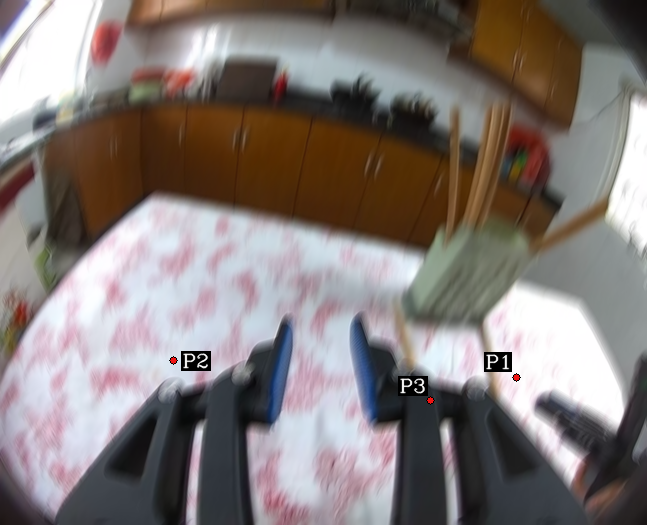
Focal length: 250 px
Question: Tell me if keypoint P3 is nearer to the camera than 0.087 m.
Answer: yes

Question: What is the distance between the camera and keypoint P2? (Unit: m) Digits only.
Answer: 0.178

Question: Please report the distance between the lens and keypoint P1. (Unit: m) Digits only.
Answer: 0.236

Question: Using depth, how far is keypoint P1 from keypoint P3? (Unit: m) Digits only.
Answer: 0.313

